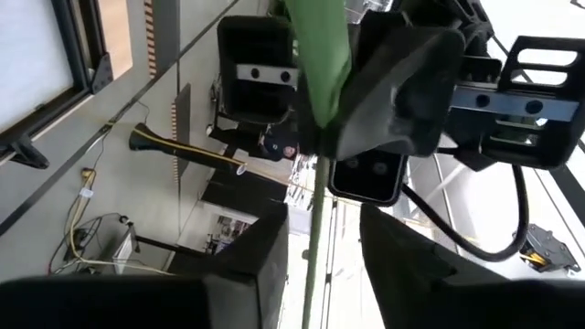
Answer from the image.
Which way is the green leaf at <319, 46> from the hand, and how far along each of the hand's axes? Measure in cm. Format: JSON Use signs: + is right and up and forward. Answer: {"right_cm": -0.4, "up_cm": 5.9, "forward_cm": 0.0}
